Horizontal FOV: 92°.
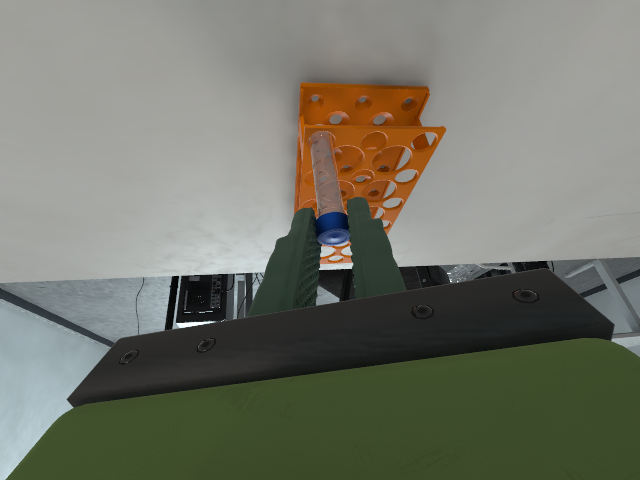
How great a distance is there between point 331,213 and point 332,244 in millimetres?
20

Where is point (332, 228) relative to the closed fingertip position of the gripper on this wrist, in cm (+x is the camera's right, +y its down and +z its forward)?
(-0.2, 0.5, -2.2)

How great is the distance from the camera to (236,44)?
192 millimetres

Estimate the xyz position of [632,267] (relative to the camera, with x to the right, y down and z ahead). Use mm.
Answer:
(3133, 276, 3111)

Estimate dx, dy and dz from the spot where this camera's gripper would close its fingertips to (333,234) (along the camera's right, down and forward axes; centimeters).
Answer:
(-0.1, 0.8, -1.7)

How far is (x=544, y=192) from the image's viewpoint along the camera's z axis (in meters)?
0.373

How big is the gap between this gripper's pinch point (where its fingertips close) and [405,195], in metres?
0.111

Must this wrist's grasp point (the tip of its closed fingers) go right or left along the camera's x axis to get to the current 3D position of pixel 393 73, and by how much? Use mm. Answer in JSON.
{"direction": "right", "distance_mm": 44}

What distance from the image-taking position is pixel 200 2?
0.171 metres

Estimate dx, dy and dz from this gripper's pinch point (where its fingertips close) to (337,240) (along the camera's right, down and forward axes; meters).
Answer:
(0.002, 0.011, -0.011)

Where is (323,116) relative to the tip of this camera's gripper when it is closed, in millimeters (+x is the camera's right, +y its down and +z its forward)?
(-6, -84, 54)

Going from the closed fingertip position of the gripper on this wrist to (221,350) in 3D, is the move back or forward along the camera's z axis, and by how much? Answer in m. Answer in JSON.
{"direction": "back", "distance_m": 0.114}

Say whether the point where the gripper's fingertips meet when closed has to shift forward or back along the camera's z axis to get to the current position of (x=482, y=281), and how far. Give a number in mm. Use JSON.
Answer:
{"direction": "back", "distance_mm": 115}

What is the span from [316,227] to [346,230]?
17mm

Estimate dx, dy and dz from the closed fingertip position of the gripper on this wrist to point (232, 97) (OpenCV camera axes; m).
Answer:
(-0.071, -0.091, 0.037)

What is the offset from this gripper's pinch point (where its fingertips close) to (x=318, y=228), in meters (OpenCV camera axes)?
(-0.009, 0.005, -0.017)

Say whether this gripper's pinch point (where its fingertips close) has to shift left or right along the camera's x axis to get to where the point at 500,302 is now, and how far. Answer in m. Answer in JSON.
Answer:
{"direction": "right", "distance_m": 0.029}

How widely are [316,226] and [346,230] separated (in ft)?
0.056

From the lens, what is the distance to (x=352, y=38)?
19.5cm

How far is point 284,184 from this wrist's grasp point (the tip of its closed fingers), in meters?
0.141
